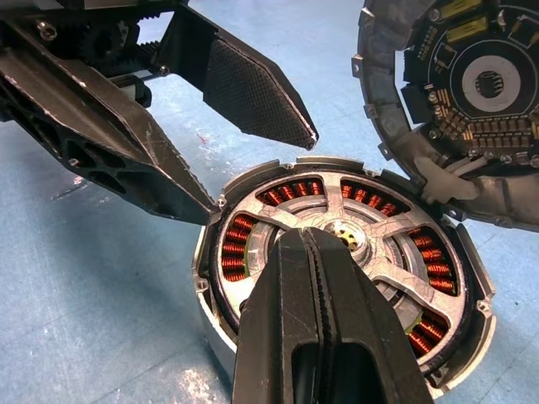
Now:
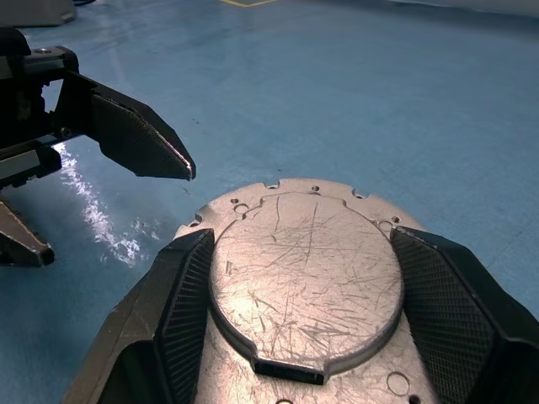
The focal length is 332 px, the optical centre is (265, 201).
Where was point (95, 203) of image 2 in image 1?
hidden
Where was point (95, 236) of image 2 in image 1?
hidden
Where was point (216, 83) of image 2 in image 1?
hidden
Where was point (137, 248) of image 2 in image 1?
hidden
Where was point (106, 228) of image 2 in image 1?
hidden
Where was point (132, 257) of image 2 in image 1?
hidden
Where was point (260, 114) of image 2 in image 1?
hidden
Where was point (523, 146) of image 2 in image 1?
hidden
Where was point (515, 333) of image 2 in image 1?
on the gripper
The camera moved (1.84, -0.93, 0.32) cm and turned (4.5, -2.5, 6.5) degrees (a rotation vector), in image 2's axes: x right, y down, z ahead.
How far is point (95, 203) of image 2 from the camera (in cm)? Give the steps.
Match in image 1: hidden, so can't triangulate
Estimated depth ≈ 18.9 cm
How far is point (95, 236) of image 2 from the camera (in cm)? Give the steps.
Match in image 1: hidden, so can't triangulate
Estimated depth ≈ 16.9 cm
